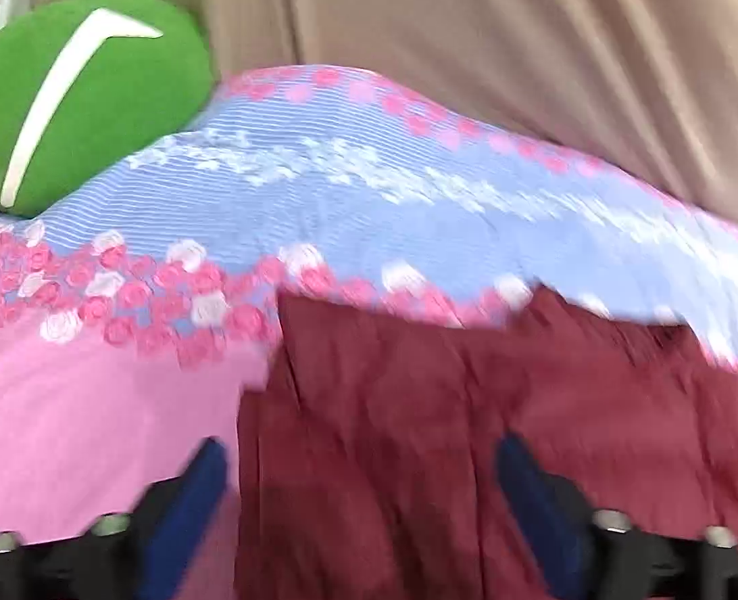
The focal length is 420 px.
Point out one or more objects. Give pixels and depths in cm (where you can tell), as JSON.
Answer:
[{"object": "green round cushion", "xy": [76, 95], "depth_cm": 36.5}, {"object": "dark maroon garment", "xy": [434, 460]}, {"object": "beige curtain", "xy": [495, 21], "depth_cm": 42.3}]

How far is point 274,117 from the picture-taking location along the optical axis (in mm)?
472

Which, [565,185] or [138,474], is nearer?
[138,474]

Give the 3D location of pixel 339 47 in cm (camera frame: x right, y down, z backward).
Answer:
(-3.7, -34.7, -49.3)

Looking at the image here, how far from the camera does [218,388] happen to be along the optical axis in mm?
258

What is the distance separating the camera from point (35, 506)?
16.2 centimetres

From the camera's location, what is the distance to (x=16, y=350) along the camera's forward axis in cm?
22.8

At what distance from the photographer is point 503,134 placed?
55.3cm

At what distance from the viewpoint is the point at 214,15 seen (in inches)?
18.00

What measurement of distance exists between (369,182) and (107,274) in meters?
0.287

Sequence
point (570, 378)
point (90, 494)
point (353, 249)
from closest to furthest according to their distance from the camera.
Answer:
point (90, 494), point (570, 378), point (353, 249)

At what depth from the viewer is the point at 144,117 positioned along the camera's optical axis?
43.9 cm

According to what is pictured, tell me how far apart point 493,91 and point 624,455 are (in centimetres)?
49.0

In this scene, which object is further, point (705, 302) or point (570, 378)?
point (705, 302)

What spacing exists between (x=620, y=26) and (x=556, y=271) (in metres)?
0.345

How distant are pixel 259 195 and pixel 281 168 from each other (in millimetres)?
51

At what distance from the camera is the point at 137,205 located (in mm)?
390

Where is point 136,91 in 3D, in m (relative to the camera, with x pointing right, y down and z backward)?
(-0.290, -0.273, -0.423)
